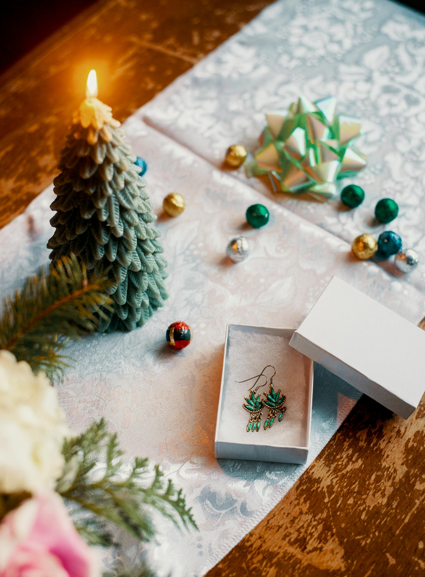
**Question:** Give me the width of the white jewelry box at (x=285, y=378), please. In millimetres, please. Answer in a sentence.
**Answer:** To fit around the white jewelry box at (x=285, y=378), the fingers should spread 57 millimetres.

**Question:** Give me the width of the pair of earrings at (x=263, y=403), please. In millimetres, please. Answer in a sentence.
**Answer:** To fit around the pair of earrings at (x=263, y=403), the fingers should spread 25 millimetres.

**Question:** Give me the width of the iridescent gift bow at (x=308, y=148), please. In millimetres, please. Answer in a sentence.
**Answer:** To fit around the iridescent gift bow at (x=308, y=148), the fingers should spread 87 millimetres.

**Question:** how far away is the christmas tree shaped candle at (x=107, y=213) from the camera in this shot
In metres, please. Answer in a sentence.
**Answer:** The christmas tree shaped candle at (x=107, y=213) has a depth from the camera of 0.396 metres.

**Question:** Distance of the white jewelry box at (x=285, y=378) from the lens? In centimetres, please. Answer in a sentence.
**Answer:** From the lens, the white jewelry box at (x=285, y=378) is about 44.8 centimetres away.

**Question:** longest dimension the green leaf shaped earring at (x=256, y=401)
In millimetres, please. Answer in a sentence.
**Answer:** The longest measurement of the green leaf shaped earring at (x=256, y=401) is around 41 millimetres.

